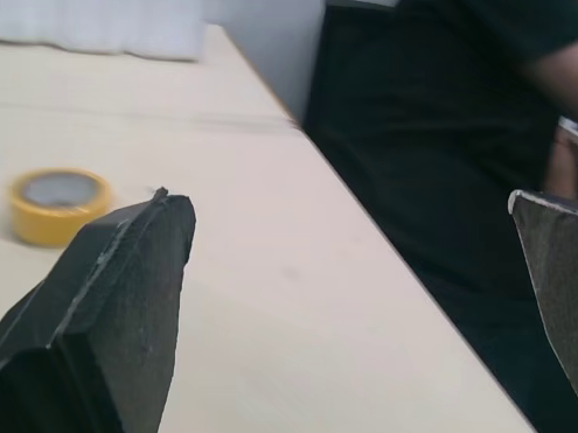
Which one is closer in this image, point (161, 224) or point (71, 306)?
point (71, 306)

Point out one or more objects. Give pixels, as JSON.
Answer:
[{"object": "person", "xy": [486, 100]}]

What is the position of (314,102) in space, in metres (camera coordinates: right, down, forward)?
(0.045, -0.198, 0.788)

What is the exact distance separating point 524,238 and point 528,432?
5.11 inches

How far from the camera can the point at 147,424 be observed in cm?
7.2

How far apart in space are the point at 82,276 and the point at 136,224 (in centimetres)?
1.3

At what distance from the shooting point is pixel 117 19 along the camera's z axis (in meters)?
0.473

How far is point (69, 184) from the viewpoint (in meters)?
0.239

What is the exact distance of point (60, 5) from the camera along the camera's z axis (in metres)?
0.449

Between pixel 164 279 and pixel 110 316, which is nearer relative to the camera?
pixel 110 316

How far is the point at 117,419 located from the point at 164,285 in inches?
0.98

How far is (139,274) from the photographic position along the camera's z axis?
0.070m

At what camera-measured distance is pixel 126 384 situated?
0.212 ft

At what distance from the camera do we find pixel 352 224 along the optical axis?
0.304m

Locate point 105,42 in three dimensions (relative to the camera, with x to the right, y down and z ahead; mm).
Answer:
(-190, -181, 478)

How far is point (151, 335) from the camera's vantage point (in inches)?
2.94

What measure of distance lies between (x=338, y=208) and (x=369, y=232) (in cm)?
3.4
